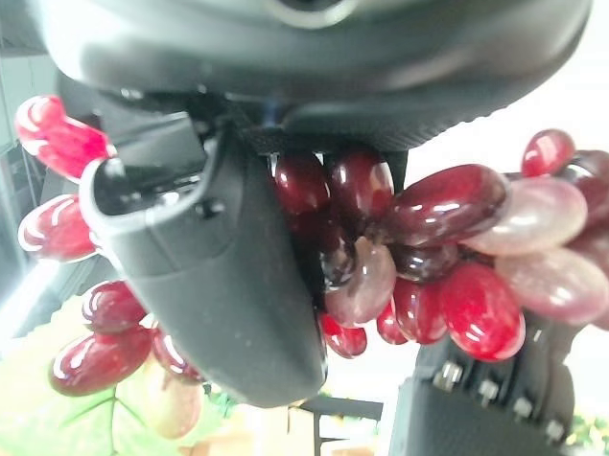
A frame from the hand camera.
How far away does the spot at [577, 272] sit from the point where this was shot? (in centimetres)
7.9 centimetres
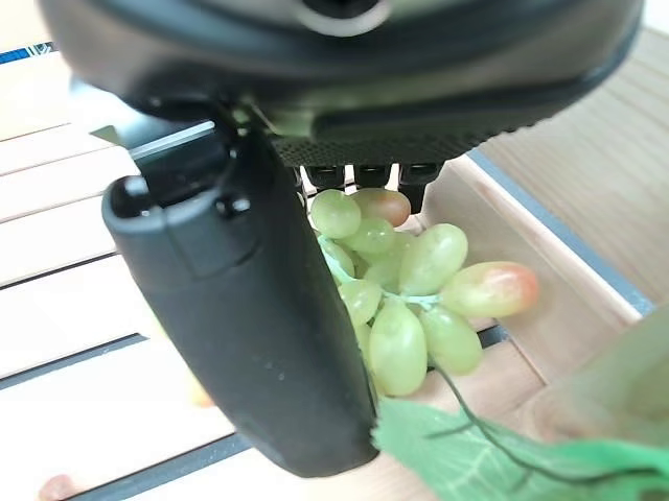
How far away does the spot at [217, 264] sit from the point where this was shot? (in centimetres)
5.5 centimetres
